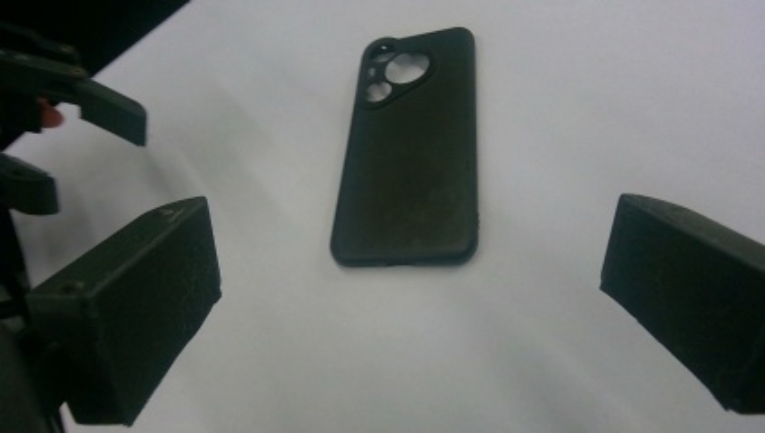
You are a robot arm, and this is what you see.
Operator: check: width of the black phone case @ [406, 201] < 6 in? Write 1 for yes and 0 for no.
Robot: 1
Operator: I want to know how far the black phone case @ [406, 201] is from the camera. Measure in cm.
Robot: approx. 20.7 cm
